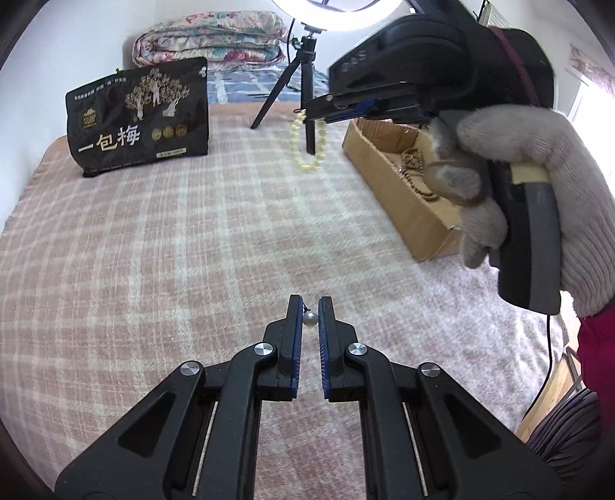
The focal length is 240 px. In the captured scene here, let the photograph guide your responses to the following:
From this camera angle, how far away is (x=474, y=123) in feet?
0.250

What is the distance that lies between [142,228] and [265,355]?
221 millimetres

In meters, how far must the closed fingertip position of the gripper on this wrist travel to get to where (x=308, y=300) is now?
0.072

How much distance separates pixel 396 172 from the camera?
0.829 ft

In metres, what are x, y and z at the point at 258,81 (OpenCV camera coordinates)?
(-0.186, -0.604, 0.730)

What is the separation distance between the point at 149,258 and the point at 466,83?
10.47 inches

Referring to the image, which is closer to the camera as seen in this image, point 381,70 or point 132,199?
point 381,70

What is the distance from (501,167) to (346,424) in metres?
0.190

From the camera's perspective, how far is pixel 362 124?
368 mm

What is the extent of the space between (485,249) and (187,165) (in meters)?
0.347

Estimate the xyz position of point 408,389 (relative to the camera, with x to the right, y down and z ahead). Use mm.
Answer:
(33, 49, 62)

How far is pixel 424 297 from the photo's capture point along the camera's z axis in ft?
0.729

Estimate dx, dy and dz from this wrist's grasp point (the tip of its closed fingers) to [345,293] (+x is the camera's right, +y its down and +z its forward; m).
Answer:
(0.034, 0.012, 0.081)

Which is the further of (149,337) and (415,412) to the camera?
(149,337)

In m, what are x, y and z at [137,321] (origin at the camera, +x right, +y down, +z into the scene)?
(-0.142, 0.066, 0.151)

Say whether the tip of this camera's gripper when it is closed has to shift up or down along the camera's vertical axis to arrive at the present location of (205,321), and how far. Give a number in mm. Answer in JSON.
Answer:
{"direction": "down", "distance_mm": 28}

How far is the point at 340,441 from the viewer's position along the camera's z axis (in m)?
0.127

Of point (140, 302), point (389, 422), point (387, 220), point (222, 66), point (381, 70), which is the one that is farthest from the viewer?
point (222, 66)

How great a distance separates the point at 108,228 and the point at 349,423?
0.306 meters

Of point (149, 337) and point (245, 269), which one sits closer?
point (149, 337)

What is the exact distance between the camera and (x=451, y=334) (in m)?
0.198

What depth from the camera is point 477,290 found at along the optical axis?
0.241 metres

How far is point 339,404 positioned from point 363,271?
0.129 metres

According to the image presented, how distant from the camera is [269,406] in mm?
138

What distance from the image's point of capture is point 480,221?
9.1cm

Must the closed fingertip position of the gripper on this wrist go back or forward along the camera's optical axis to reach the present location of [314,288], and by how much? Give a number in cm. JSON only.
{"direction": "forward", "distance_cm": 7.9}

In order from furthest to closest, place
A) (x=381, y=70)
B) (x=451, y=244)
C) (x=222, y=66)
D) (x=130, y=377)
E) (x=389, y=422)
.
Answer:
(x=222, y=66) > (x=451, y=244) > (x=130, y=377) > (x=381, y=70) > (x=389, y=422)
